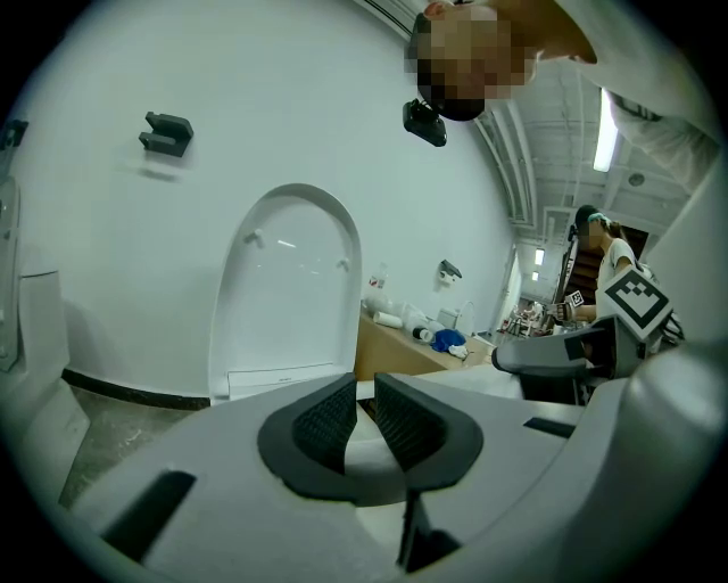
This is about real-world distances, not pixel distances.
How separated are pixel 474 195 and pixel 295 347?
1960mm

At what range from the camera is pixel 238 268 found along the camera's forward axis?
1.055ft

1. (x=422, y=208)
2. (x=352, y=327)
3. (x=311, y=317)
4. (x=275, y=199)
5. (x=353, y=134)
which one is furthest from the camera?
(x=422, y=208)

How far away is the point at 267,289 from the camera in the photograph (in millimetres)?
374

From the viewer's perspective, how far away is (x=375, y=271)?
0.772m

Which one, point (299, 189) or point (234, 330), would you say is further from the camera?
point (299, 189)

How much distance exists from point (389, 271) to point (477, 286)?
1.569 m

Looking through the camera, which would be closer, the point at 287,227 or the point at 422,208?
the point at 287,227

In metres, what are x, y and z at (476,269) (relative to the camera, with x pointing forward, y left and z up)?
(1.767, -1.289, 0.231)

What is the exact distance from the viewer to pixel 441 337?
52.2cm

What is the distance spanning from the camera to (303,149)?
0.546 m

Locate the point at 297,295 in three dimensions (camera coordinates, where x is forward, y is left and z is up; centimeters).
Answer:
(42.7, 16.9, -1.5)

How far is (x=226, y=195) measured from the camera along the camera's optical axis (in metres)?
0.448

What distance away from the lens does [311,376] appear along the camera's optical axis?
0.432m

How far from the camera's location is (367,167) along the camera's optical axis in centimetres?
72.7

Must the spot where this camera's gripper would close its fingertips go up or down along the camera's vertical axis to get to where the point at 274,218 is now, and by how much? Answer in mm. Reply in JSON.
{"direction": "up", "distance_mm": 223}

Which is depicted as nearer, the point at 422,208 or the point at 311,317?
the point at 311,317

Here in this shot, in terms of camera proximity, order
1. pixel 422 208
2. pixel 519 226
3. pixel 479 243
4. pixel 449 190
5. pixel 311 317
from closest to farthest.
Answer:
pixel 311 317 < pixel 422 208 < pixel 449 190 < pixel 479 243 < pixel 519 226

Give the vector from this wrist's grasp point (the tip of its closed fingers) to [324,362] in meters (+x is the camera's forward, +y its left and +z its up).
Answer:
(0.382, 0.125, -0.168)

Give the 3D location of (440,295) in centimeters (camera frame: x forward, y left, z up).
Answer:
(137.1, -64.7, -5.0)

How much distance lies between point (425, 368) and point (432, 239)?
0.994 m

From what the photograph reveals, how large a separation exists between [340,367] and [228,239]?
1.858ft

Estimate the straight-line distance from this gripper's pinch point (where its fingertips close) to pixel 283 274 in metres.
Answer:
0.363

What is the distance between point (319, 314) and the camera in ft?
1.552

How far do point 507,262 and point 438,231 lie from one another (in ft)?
9.676

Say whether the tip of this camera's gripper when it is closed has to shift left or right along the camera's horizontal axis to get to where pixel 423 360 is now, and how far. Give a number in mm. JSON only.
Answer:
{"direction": "right", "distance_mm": 136}

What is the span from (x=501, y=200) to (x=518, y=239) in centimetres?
184.3
